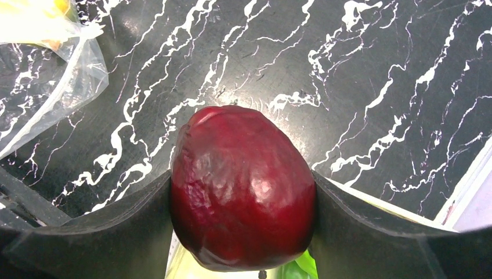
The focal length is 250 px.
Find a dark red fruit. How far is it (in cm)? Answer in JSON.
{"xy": [243, 188], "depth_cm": 10.3}
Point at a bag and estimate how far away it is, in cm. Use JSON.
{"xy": [58, 94], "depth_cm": 22.8}
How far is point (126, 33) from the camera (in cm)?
30.9
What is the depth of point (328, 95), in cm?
31.5
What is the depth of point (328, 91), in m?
0.315
